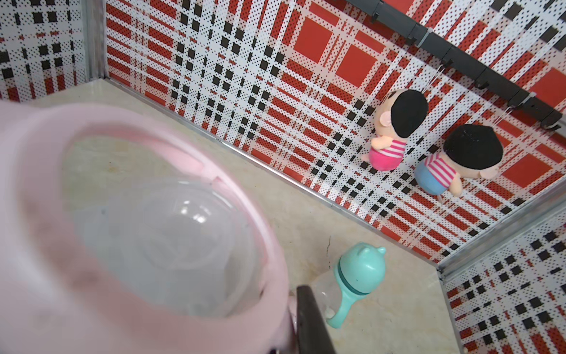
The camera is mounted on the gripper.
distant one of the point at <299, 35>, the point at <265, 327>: point at <299, 35>
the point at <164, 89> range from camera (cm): 72
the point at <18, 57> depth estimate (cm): 53
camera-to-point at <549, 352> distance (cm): 50
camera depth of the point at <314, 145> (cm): 71
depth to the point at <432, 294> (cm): 69
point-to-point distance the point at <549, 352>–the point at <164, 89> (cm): 109
